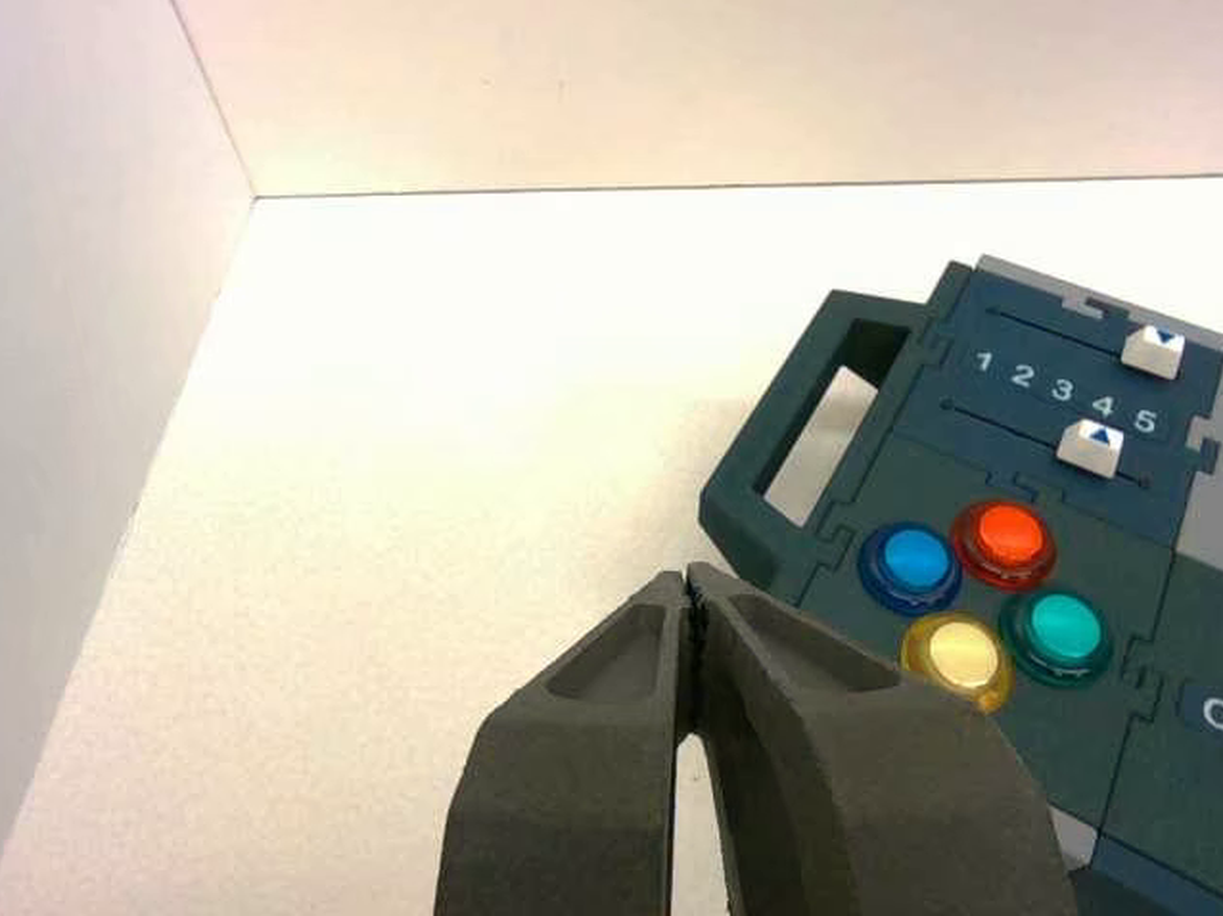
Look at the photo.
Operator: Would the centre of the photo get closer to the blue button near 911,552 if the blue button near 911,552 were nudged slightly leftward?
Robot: yes
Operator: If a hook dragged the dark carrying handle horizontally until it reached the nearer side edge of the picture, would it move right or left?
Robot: right
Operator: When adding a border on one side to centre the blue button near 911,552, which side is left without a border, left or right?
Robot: left
